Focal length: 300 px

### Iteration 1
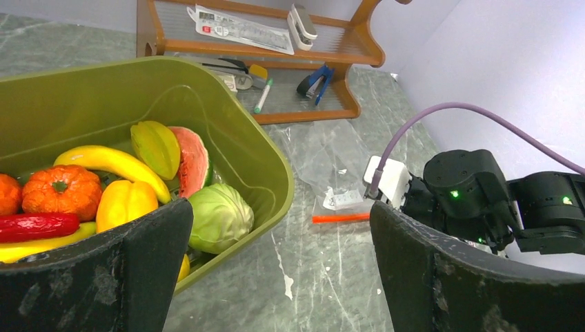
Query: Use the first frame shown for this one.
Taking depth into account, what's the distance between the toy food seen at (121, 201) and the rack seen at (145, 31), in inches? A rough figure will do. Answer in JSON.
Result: {"answer_in": 11}
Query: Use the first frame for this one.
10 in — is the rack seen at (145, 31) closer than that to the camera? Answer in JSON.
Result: {"answer": false}

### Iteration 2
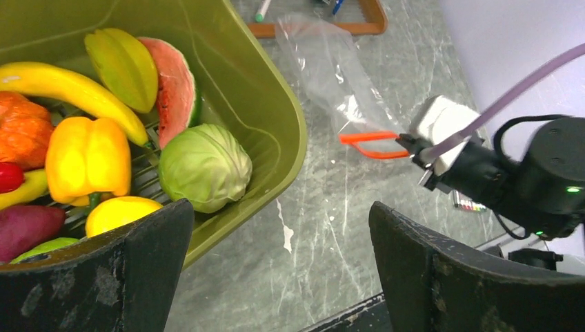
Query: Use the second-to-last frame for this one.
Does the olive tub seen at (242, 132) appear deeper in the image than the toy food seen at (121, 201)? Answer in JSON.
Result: {"answer": true}
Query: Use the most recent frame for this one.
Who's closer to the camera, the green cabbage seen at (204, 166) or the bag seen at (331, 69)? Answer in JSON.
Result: {"answer": "green cabbage"}
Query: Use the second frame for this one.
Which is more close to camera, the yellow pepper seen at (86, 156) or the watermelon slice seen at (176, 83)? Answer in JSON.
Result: {"answer": "yellow pepper"}
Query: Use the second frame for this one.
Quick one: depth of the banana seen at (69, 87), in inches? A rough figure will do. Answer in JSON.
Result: {"answer_in": 12}
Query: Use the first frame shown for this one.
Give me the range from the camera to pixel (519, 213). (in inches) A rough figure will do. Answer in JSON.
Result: {"answer_in": 13}
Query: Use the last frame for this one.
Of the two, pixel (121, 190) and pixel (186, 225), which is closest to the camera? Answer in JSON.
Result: {"answer": "pixel (186, 225)"}
